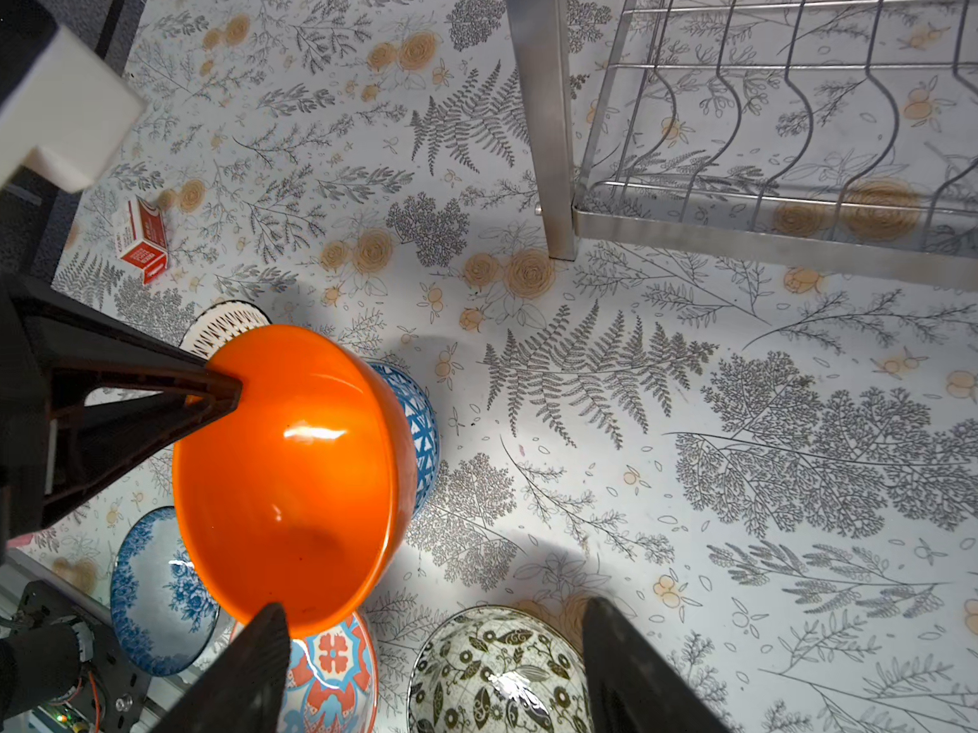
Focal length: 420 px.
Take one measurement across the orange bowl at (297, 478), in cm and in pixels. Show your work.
Real size: about 10.9 cm
Edge pixels: (237, 619), (345, 350)
Apparent size = sqrt((345 - 237)^2 + (619 - 350)^2) = 290 px
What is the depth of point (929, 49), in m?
0.28
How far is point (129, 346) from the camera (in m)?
0.15
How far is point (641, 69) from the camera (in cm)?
34.1
